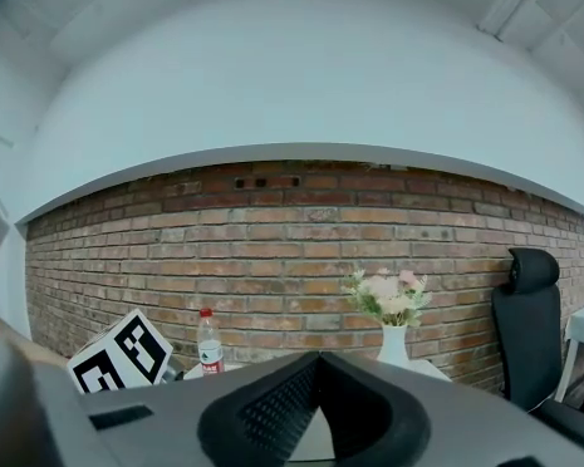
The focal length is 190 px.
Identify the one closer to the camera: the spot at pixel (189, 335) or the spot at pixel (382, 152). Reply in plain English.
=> The spot at pixel (189, 335) and the spot at pixel (382, 152) differ in depth, and the closer of them is the spot at pixel (382, 152).
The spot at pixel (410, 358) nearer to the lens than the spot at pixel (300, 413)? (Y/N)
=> N
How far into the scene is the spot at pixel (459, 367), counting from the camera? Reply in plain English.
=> Along the camera's viewing axis, the spot at pixel (459, 367) is 429 mm out.
